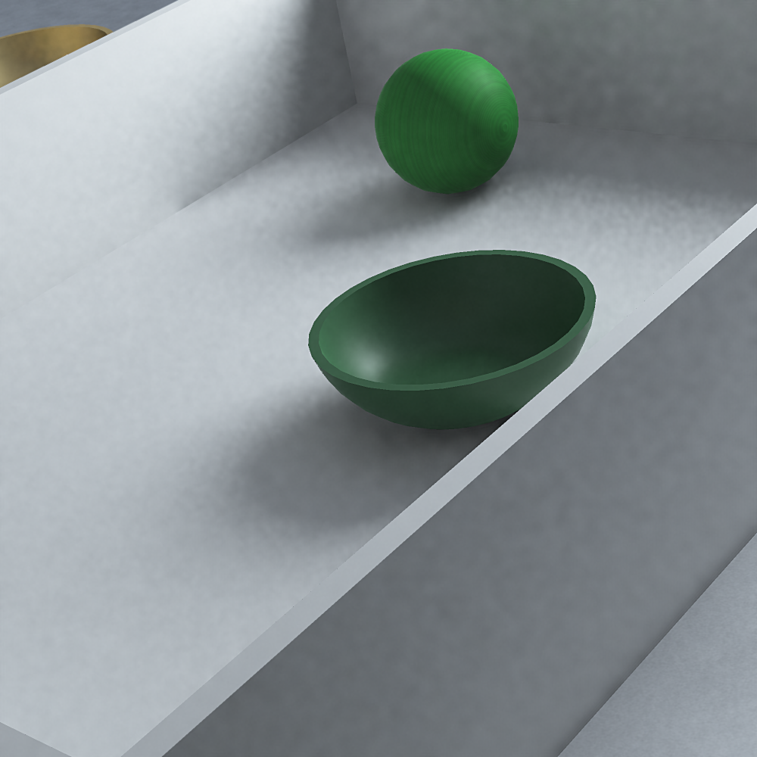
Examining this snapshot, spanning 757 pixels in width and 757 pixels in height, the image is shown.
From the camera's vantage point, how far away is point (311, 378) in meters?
0.505

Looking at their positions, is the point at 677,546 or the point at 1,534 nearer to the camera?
the point at 677,546

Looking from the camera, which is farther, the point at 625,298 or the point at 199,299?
the point at 199,299

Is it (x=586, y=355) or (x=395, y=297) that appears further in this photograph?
(x=395, y=297)

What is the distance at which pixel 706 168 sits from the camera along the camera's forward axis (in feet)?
1.918

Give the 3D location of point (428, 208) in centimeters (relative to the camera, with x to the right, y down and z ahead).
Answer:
(1.8, -6.0, 60.0)

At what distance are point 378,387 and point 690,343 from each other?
105mm

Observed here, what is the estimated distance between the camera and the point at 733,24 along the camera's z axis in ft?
1.893

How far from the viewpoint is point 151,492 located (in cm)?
46.6

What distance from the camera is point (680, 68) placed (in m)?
0.599

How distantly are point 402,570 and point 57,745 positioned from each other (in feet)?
0.402

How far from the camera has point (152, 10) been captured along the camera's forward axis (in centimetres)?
426.9

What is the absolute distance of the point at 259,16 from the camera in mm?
657

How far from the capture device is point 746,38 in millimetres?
577

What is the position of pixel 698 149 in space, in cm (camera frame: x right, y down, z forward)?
(11.4, -8.1, 60.0)

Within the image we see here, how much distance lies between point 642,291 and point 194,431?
14.2 centimetres

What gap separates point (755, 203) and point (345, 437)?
0.565 ft
